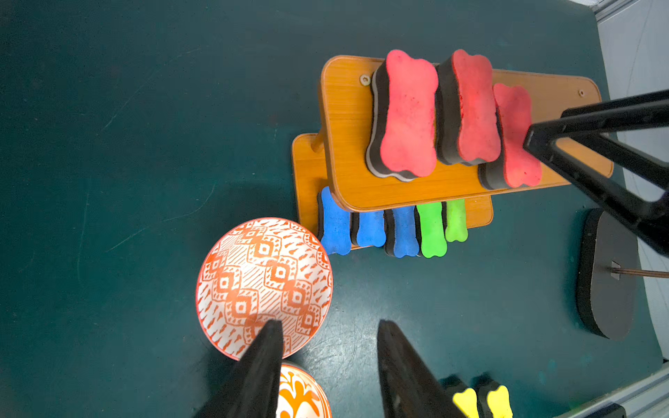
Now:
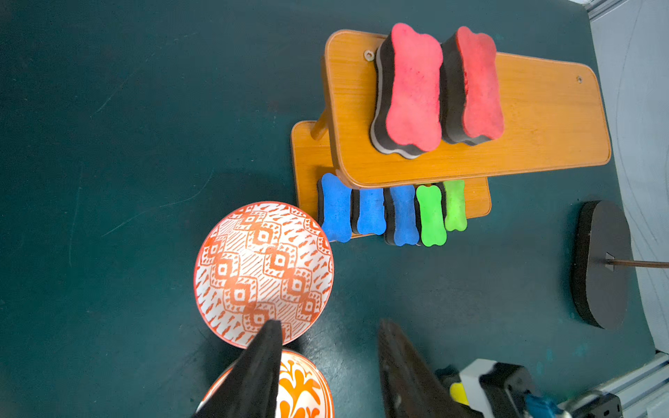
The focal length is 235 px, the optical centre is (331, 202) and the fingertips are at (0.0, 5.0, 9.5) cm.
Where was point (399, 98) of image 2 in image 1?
[393, 125]
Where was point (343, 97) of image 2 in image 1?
[339, 123]
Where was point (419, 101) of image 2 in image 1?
[414, 127]
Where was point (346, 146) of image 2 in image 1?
[342, 172]
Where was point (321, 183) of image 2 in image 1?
[321, 196]
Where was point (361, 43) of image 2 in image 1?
[358, 67]
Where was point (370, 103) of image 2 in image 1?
[366, 127]
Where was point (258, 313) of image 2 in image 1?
[259, 325]
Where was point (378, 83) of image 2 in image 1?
[374, 107]
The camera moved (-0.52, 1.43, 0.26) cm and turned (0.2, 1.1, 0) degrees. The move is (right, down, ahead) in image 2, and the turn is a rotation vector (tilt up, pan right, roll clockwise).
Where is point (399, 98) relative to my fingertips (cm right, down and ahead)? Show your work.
Match in image 1: (393, 125)
Lens distortion: small
With the camera's turn undone = (393, 125) rotated by (-0.2, -1.1, 0) degrees = (388, 126)
Parallax in y = 126 - 98 = 28 px
Pixels from centre = 126 - 202 = -76 px
Depth = (focal length * move down - pixels from centre * move ahead) / parallax = (235 * 1.43 - (-76) * 0.26) / 28 = (336.05 - (-19.76)) / 28 = 355.81 / 28 = 12.7 cm
Right of the camera: about 3.7 cm
Down from the camera: about -5.3 cm
From the fingertips = (right, down, depth) - fingertips = (3.7, -5.3, 12.7) - (0.0, 5.0, 9.5) = (3.7, -10.3, 3.2) cm
Between the fingers? no
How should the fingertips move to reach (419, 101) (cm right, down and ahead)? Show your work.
Match in image 1: (414, 127)
Lens distortion: small
With the camera's turn undone = (414, 127) rotated by (-0.2, -1.1, 0) degrees = (409, 128)
Parallax in y = 128 - 101 = 27 px
Pixels from centre = 128 - 202 = -74 px
Depth = (focal length * move down - pixels from centre * move ahead) / parallax = (235 * 1.43 - (-74) * 0.26) / 27 = (336.05 - (-19.24)) / 27 = 355.29 / 27 = 13.2 cm
Right of the camera: about 5.0 cm
Down from the camera: about -5.3 cm
From the fingertips = (right, down, depth) - fingertips = (5.0, -5.3, 13.2) - (0.0, 5.0, 9.5) = (5.0, -10.3, 3.7) cm
Between the fingers? no
